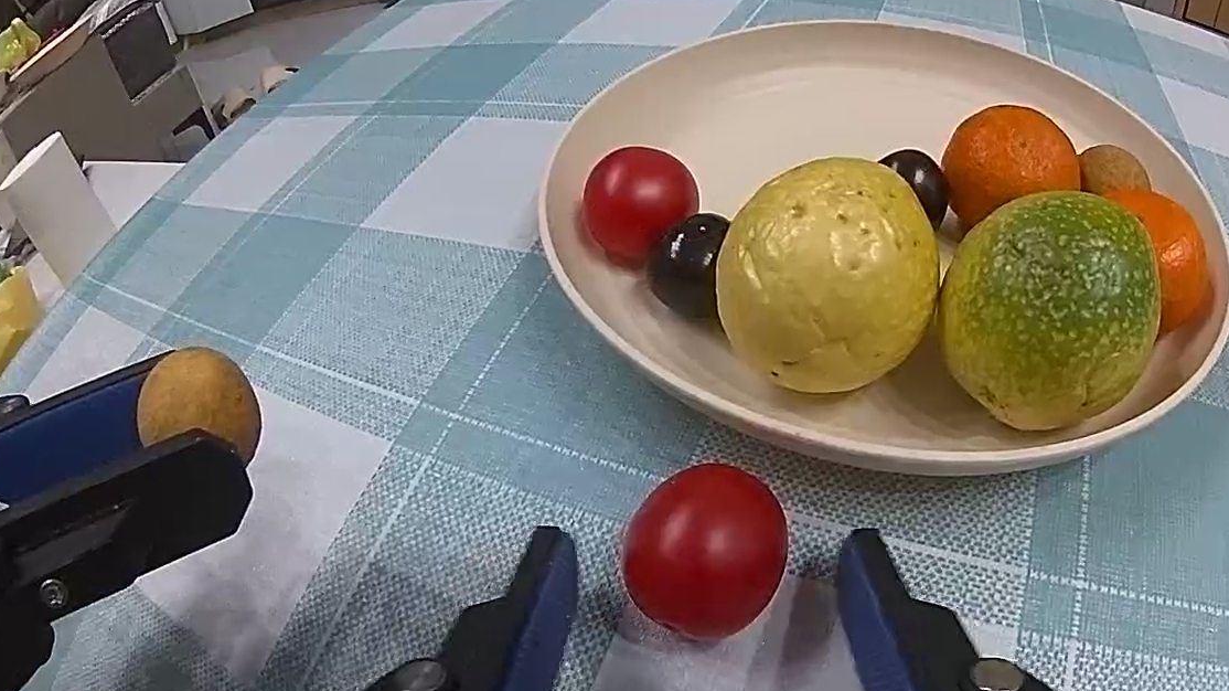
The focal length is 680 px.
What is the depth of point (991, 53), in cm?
21.7
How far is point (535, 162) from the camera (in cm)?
23.2
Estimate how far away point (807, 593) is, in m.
0.13
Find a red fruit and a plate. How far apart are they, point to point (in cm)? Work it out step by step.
Red fruit: pixel (704, 550), depth ≈ 10.9 cm
Plate: pixel (728, 105), depth ≈ 22.8 cm
Difference in the image plane ≈ 12.7 cm
Depth difference = 22.8 - 10.9 = 11.9 cm
Total distance = √(difference in the image plane² + depth difference²) = √(12.7² + 11.9²) = 17.4 cm
